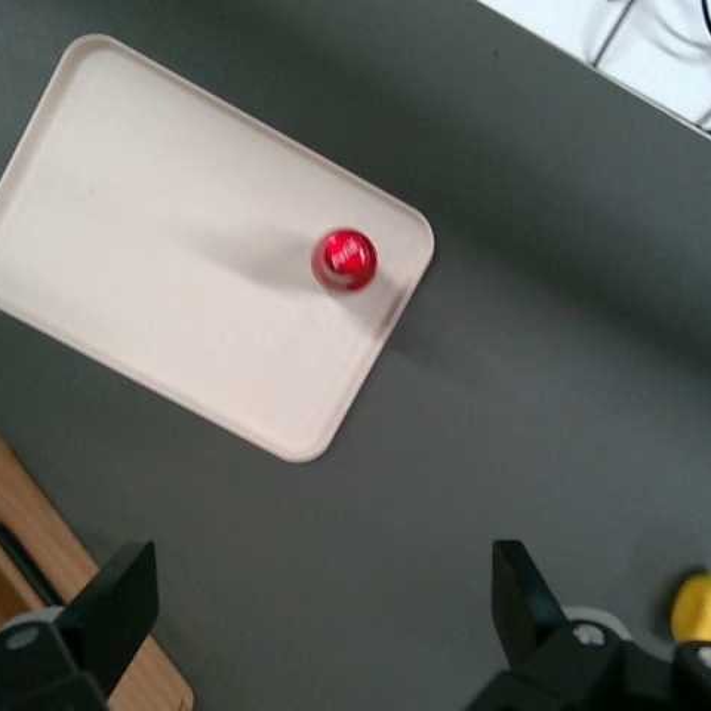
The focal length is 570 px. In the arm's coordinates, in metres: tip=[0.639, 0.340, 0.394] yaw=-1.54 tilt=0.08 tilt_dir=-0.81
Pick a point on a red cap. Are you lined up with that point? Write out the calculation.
Red cap: pixel (344, 255)
Going straight down, the gripper lands at: (320, 381)
Gap right in the picture ≈ 0.021 m
Gap up in the picture ≈ 0.108 m
Picture right, in the arm's axes = (cos(yaw), sin(yaw)) = (cos(-1.54), sin(-1.54)) = (0.031, -1.000)
Picture up, in the arm's axes = (-sin(yaw), cos(yaw)) = (1.000, 0.031)
Move = gap right × picture right + gap up × picture up = 0.021 × (0.031, -1.000) + 0.108 × (1.000, 0.031) = (0.109, -0.018) m
New position = tip + move = (0.639, 0.340) + (0.109, -0.018) = (0.748, 0.322) m
Length of the move = √(0.109² + (-0.018)²) = 0.110 m
Lined up (within 0.02 m)? 0.110 ≥ 0.02, so no
